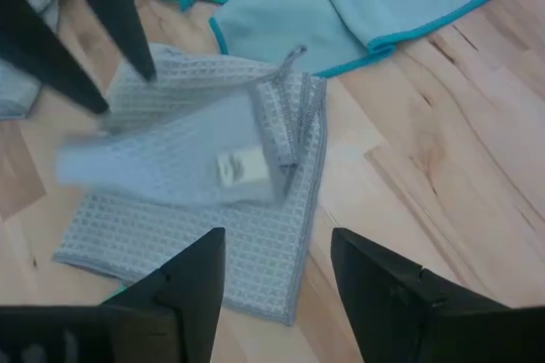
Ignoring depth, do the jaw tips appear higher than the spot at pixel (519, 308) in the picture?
Yes.

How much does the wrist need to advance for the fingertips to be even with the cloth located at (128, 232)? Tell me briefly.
Approx. 13.9 centimetres.

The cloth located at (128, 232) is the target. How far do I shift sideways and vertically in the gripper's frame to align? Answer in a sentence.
In gripper coordinates, pointing the fingers straight at the cloth located at (128, 232) calls for a shift of 10.7 centimetres to the left and 7.5 centimetres down.

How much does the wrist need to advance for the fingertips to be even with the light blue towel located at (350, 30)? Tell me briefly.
Approx. 20.3 centimetres.

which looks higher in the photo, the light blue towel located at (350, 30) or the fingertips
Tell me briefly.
The light blue towel located at (350, 30) is higher in the photo.

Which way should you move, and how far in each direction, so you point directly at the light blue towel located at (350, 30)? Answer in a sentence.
It needs 7.5 centimetres to the right and 8.0 centimetres up.

